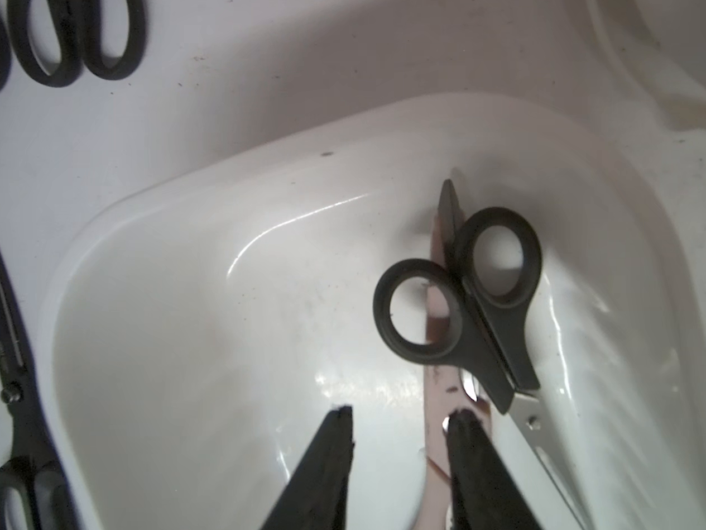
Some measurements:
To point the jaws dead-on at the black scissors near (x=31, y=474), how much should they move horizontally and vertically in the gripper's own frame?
Left: 0.178 meters; down: 0.101 meters.
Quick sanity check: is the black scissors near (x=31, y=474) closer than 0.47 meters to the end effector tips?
Yes.
